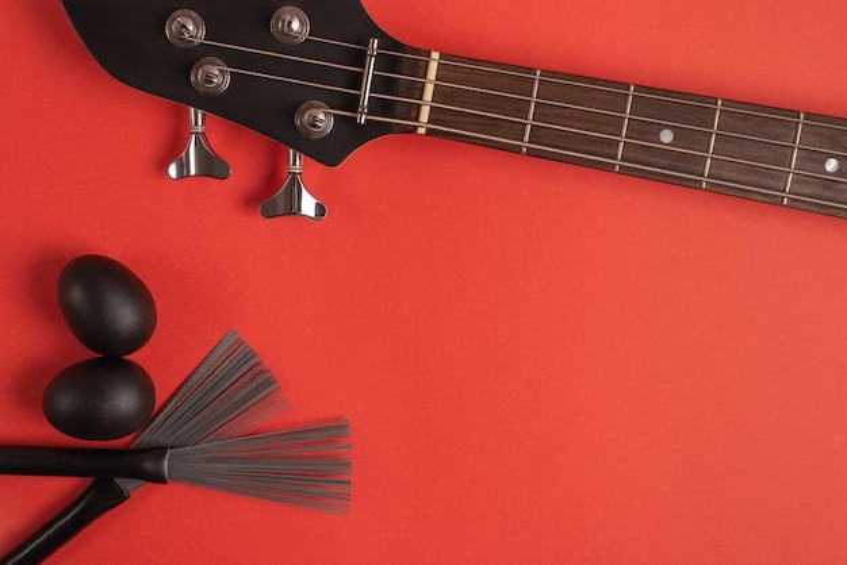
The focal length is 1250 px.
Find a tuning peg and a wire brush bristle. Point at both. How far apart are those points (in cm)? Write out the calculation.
Tuning peg: pixel (198, 154), depth ≈ 58.5 cm
Wire brush bristle: pixel (275, 465), depth ≈ 62.9 cm
Offset in the image plane ≈ 15.6 cm
Depth offset = 62.9 - 58.5 = 4.4 cm
Distance = sqrt(offset in the image plane^2 + depth offset^2) = sqrt(15.6^2 + 4.4^2) = 16.2 cm
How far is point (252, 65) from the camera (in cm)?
55.8
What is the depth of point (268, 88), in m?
0.560
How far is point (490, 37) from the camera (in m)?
0.607
